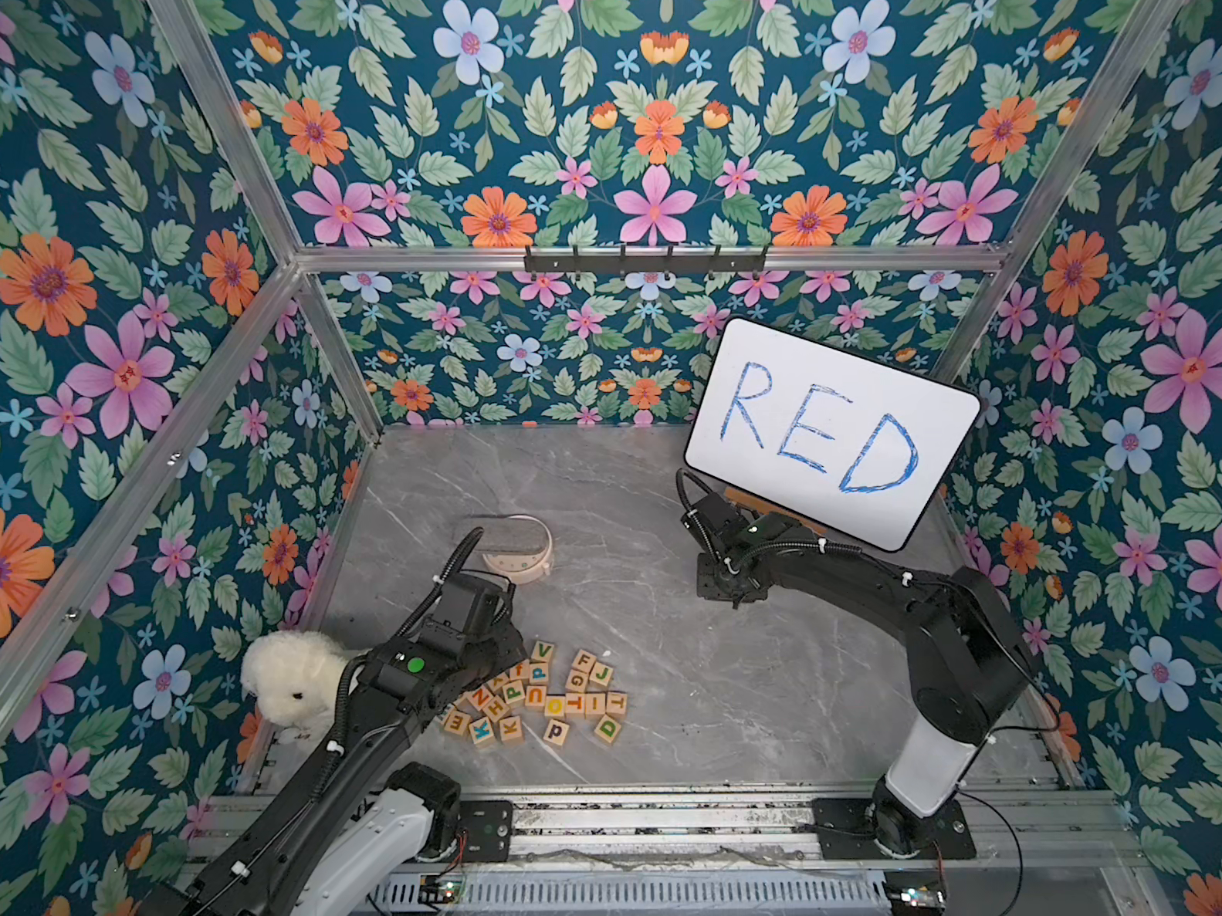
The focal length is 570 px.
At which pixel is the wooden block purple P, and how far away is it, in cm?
(556, 733), 81.0 cm
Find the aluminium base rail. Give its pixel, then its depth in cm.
(590, 829), 76.5 cm
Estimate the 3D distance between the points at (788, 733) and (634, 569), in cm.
35.5
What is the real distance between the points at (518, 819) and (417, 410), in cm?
83.0
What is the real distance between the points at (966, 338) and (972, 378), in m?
0.081
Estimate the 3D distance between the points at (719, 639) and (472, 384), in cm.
70.5
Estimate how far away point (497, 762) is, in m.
0.812
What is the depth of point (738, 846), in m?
0.742
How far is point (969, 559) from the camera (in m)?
1.081
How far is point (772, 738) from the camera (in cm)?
83.3
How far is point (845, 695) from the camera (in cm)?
87.2
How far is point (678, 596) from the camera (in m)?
0.977
